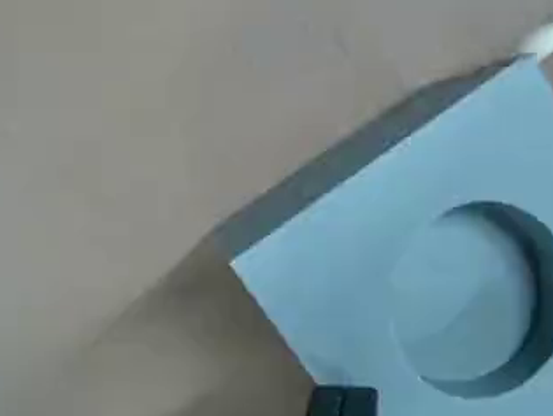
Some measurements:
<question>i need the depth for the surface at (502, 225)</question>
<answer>approximately 17.8 cm</answer>
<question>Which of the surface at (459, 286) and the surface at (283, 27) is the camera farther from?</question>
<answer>the surface at (283, 27)</answer>
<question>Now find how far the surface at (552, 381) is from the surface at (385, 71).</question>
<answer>approximately 12.2 cm</answer>
